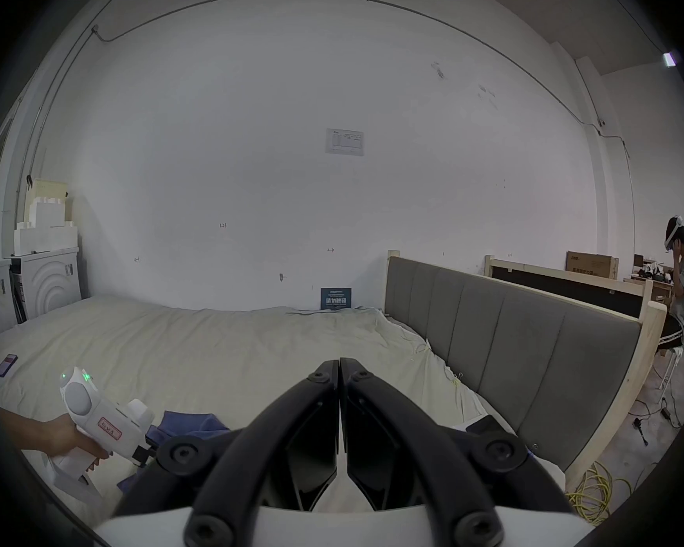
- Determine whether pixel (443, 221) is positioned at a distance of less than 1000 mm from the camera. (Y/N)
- N.
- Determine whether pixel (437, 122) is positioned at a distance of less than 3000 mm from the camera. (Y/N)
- Y.
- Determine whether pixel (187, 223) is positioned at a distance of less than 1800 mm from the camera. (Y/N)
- Y.
